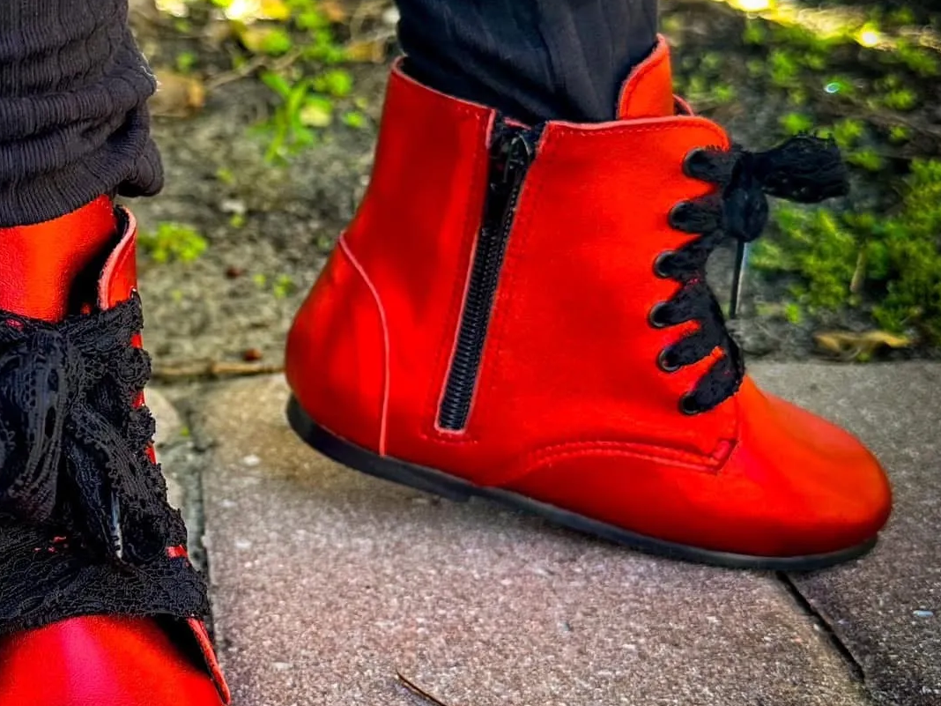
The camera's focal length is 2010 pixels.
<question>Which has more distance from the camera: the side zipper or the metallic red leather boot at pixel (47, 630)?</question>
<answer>the side zipper</answer>
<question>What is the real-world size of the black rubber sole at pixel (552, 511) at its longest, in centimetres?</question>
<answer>approx. 16.0 cm</answer>
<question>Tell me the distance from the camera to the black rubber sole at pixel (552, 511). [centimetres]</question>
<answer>approx. 53.4 cm</answer>
